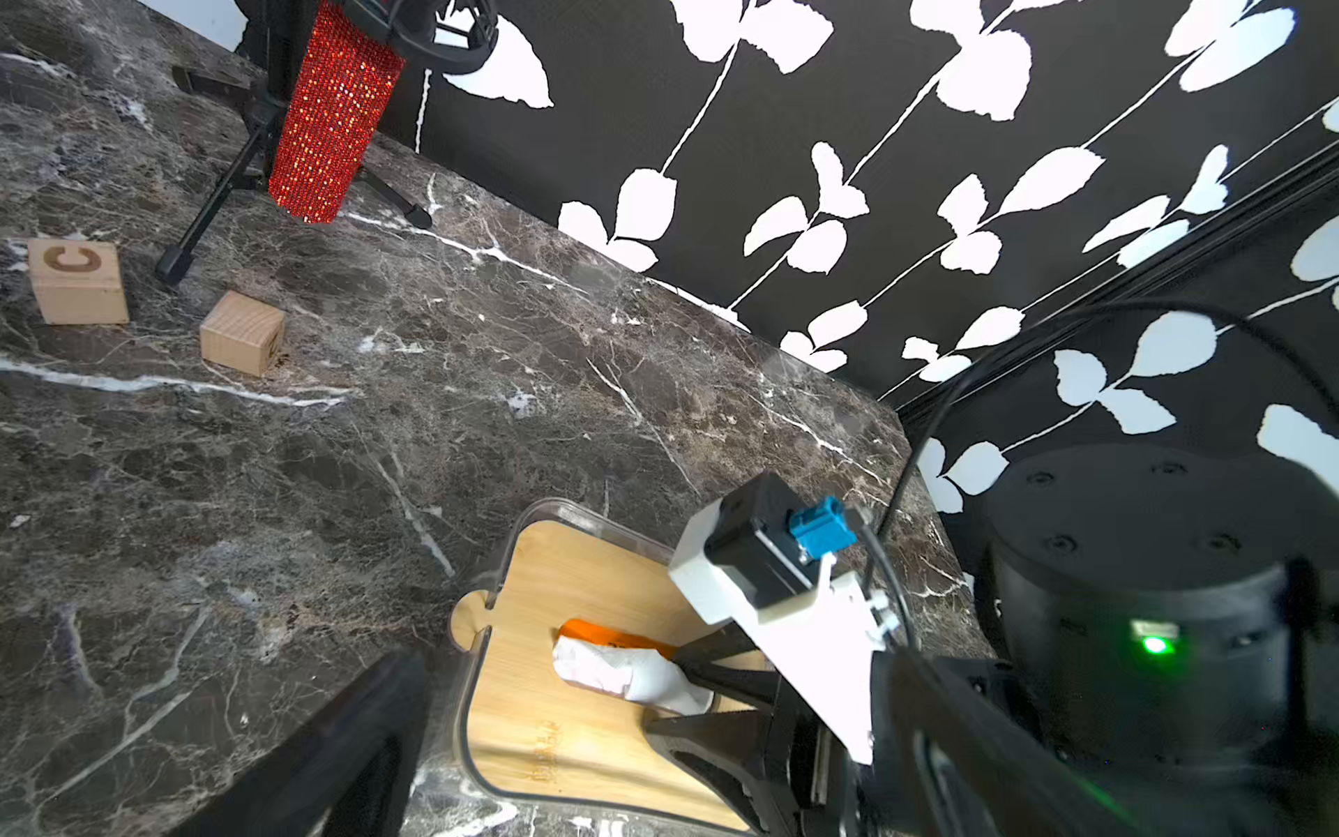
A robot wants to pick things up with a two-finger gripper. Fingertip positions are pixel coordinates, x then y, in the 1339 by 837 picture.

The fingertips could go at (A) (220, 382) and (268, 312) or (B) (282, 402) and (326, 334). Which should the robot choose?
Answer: A

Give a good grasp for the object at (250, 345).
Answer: [[192, 326], [292, 362]]

